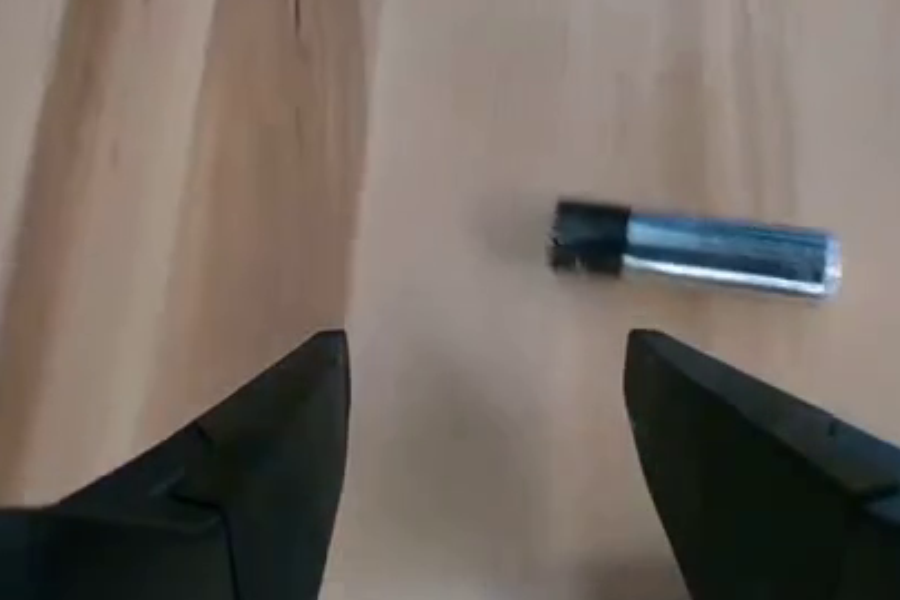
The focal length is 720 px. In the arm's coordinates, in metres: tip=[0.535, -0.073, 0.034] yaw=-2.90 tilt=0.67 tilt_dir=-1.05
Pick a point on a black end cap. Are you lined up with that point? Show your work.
Black end cap: pixel (590, 238)
Where the gripper would land if lowered straight down: (518, 375)
Offset right in the image ~ 0.015 m
Offset up in the image ~ 0.023 m
Image right, in the arm's axes = (cos(yaw), sin(yaw)) = (cos(-2.90), sin(-2.90)) = (-0.971, -0.239)
Image up, in the arm's axes = (-sin(yaw), cos(yaw)) = (0.239, -0.971)
Move = offset right * image right + offset up * image up = 0.015 * (-0.971, -0.239) + 0.023 * (0.239, -0.971) = (-0.009, -0.026) m
Target = tip + move = (0.535, -0.073) + (-0.009, -0.026) = (0.526, -0.099) m
Distance to move = sqrt((-0.009)**2 + (-0.026)**2) = 0.028 m
Lined up (within 0.02 m)? 0.028 >= 0.02, so no
